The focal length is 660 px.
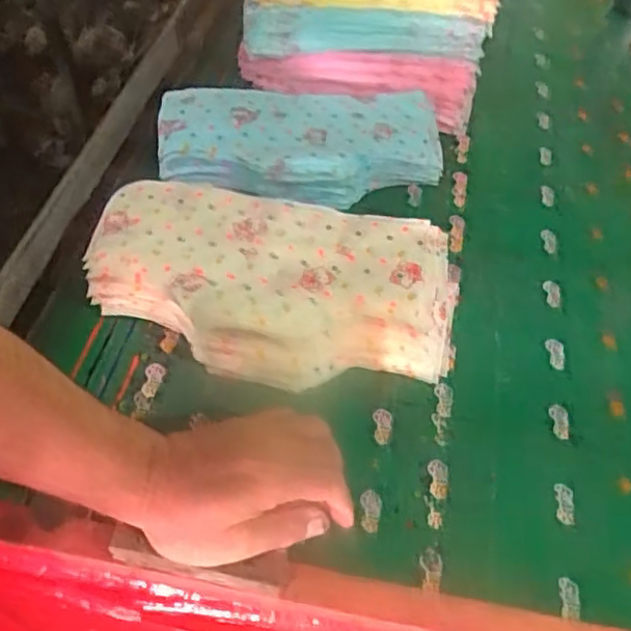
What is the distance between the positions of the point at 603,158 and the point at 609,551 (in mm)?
534

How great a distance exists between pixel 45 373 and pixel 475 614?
311 millimetres

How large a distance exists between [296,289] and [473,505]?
0.23 m

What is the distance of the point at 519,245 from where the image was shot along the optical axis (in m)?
0.74

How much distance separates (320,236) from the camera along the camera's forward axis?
61.6cm

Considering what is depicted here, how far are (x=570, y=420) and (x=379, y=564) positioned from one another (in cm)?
22.2

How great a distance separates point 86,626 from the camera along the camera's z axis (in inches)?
17.61

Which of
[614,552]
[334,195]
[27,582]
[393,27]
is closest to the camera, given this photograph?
[27,582]

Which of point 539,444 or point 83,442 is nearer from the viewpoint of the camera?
point 83,442

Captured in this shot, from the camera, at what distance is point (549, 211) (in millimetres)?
761

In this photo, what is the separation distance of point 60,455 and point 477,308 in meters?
0.45

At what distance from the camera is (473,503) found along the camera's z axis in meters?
0.53

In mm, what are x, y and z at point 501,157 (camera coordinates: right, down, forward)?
(236, -201, 837)

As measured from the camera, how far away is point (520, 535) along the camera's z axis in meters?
0.51

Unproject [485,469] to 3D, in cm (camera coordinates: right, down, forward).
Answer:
(14.1, 12.8, 54.9)

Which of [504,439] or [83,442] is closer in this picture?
[83,442]

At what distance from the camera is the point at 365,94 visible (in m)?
0.83

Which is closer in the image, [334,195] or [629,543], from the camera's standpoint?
[629,543]

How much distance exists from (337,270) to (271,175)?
16.7cm

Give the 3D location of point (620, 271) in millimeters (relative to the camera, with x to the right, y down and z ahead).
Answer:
(330, -48, 716)

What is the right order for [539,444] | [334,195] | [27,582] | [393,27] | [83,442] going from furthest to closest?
[393,27]
[334,195]
[539,444]
[27,582]
[83,442]

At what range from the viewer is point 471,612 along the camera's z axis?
43.0cm

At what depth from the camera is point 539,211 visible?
29.99 inches
